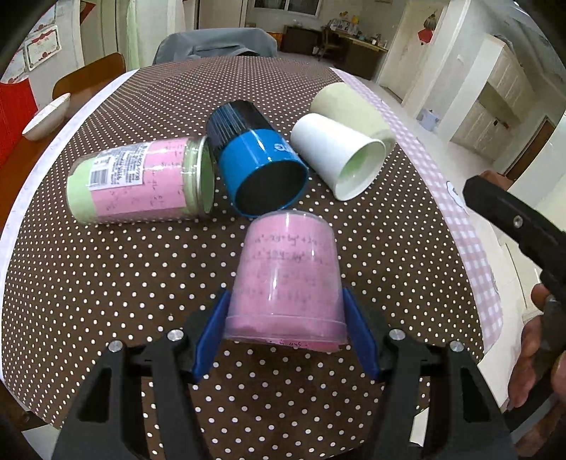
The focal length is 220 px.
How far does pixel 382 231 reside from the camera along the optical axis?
0.693ft

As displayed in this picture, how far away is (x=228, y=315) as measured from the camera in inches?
3.70

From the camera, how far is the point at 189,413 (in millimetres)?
40

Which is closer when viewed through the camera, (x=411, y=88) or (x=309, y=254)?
(x=309, y=254)

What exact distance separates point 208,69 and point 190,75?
0.055m

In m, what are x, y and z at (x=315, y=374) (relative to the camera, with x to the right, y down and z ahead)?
(0.022, 0.098, 0.133)

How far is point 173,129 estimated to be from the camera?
246 millimetres

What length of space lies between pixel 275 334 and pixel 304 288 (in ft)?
0.078

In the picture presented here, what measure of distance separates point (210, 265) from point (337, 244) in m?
0.112

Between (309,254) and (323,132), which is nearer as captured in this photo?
(309,254)

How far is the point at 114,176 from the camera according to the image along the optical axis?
118 millimetres

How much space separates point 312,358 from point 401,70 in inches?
165.76

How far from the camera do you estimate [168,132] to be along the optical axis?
24.1 centimetres

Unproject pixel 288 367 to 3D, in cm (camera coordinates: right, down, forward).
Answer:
(0.3, 9.1, 13.4)

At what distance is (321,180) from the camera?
233mm

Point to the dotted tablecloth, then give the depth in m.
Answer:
[106,282], 0.136 m

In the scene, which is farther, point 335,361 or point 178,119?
point 178,119

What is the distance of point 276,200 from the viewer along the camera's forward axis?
18.9 cm
